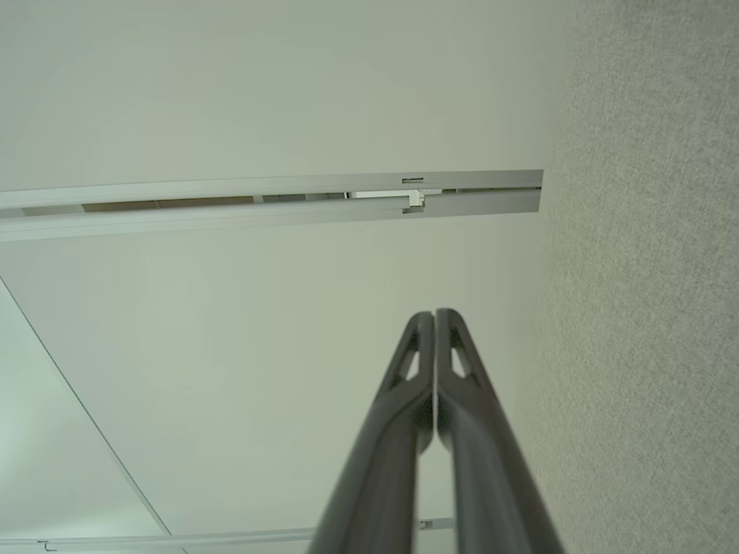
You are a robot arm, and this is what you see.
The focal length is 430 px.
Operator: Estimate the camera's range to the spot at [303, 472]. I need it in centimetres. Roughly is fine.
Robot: About 101cm from the camera.
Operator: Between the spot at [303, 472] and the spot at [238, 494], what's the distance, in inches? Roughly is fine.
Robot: Somewhere around 7in.
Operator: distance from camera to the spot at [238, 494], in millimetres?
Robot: 1057mm from the camera.
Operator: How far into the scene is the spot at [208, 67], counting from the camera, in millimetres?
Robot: I'd estimate 612mm.
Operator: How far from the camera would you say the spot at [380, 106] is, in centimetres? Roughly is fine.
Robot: Somewhere near 63cm.
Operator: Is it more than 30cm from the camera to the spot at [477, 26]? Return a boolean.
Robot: True
